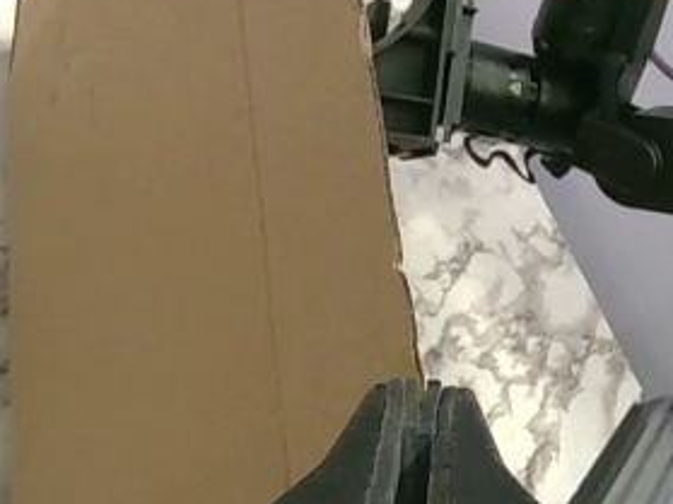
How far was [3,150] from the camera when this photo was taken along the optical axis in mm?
467

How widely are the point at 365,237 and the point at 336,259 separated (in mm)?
10

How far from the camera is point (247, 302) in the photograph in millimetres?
214

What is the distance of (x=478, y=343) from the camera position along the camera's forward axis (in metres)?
0.704

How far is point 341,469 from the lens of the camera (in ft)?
0.345

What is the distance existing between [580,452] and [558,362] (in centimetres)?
7.7

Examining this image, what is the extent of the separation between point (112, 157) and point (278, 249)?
5.06 inches

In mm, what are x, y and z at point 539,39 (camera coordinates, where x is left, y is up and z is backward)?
(-125, 130, -575)

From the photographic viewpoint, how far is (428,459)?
0.357 ft

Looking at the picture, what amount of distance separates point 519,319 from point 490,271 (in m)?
0.047

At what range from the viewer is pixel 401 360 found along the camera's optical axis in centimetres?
15.9

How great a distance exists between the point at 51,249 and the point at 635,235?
64.7cm

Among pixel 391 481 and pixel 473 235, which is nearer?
pixel 391 481

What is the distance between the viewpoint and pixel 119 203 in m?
0.302

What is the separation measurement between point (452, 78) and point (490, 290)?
0.256 meters

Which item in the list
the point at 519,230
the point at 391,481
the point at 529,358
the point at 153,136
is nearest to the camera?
the point at 391,481

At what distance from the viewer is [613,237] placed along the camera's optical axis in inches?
34.95

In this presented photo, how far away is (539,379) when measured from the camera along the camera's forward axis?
748 mm

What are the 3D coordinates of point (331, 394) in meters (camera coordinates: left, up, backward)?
(0.001, -0.027, -0.177)

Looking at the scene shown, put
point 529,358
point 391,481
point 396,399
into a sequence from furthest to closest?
point 529,358
point 396,399
point 391,481

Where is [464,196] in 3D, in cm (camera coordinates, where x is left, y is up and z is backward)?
(-10.6, 4.6, -77.7)

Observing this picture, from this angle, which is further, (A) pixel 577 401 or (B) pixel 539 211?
(B) pixel 539 211

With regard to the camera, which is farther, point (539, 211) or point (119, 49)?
point (539, 211)
